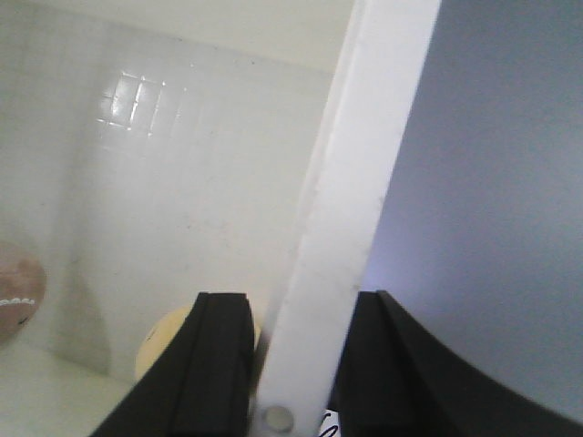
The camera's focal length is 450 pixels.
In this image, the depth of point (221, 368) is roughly 3.2 inches.
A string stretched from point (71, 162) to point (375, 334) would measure 12.7 inches.
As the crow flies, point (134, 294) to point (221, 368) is 11.0 inches.
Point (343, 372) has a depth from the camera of 3.6 inches.
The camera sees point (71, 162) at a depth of 13.8 inches.
